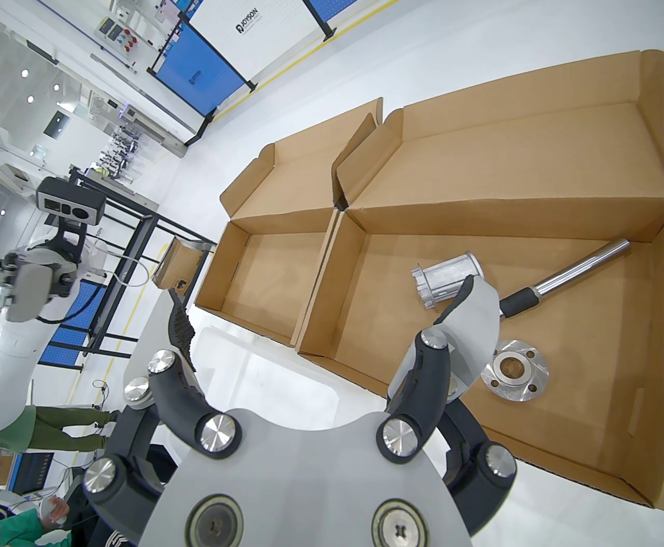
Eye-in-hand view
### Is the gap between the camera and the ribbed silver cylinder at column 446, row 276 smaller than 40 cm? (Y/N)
Y

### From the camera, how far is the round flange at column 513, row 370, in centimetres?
21.5 cm

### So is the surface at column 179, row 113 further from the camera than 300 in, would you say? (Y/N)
N

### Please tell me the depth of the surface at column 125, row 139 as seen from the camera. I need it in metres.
3.994 m

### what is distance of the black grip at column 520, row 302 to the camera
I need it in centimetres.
23.2 cm

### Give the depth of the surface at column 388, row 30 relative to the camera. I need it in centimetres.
182.1 cm

